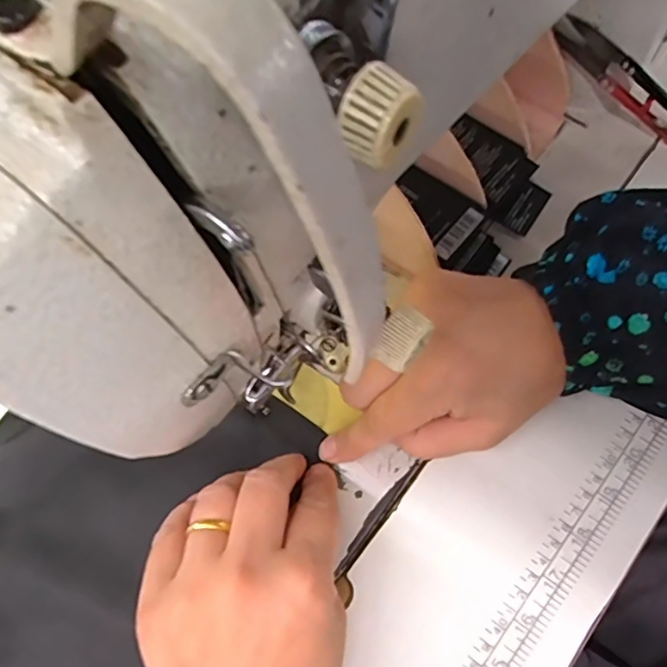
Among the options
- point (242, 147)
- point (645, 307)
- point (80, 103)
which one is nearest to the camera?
point (80, 103)

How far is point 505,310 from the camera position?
0.244 m

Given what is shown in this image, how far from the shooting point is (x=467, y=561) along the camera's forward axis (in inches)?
10.22

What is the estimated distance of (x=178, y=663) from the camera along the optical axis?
0.195 m

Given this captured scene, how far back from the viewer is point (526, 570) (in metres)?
0.254

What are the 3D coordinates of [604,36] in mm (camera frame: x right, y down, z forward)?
(147, -158, 306)

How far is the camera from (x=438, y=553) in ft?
0.862

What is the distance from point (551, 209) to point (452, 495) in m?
0.182

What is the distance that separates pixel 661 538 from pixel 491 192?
11.80 inches

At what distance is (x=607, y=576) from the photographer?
250 mm

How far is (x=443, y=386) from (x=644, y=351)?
3.66 inches

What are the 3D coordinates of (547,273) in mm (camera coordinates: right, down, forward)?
(101, -27, 255)

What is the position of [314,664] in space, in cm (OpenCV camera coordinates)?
(-0.7, 12.5, 19.5)

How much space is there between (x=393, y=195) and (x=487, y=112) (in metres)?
0.091

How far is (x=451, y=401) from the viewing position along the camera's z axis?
23.1cm

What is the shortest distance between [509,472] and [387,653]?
10.8 cm

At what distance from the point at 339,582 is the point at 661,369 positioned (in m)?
0.181

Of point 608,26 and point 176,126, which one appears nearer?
point 176,126

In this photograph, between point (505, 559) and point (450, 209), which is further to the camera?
point (450, 209)

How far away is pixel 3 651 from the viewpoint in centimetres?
26.1

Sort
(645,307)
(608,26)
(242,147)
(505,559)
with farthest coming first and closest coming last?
(608,26)
(505,559)
(645,307)
(242,147)

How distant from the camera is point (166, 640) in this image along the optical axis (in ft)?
0.649

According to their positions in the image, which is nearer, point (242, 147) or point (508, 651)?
point (242, 147)
